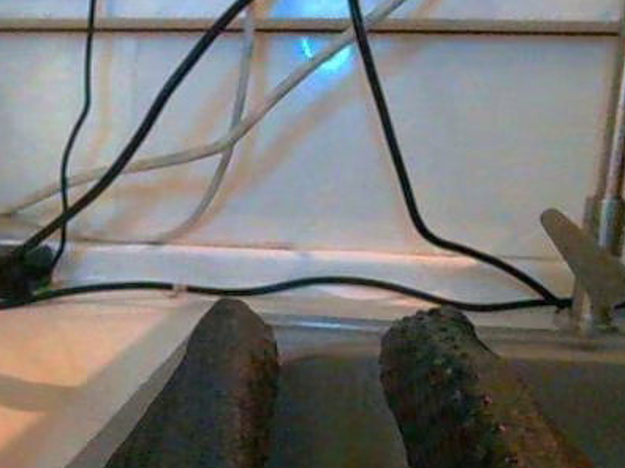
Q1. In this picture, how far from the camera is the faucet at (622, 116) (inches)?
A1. Roughly 16.2 inches

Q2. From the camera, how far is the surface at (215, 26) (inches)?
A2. Roughly 16.3 inches

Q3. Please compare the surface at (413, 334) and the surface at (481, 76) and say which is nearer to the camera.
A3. The surface at (413, 334)

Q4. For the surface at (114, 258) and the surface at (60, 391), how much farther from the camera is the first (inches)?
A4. Roughly 7.4 inches

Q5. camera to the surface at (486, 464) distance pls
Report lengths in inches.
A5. Roughly 2.6 inches

